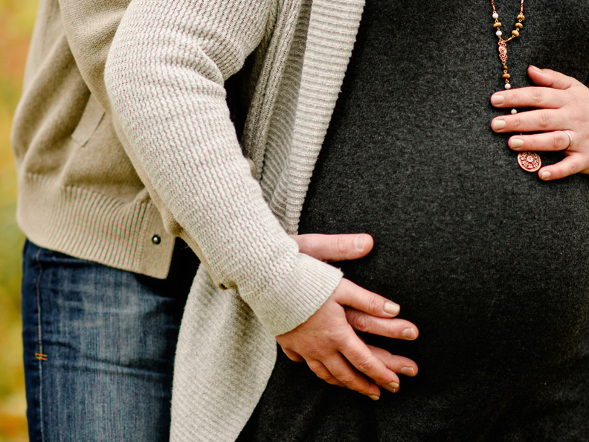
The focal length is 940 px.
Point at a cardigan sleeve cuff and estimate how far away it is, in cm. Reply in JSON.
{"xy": [294, 294], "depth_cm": 101.6}
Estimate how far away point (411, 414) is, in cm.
110.6
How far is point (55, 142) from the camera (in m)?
1.294
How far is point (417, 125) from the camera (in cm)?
108.0
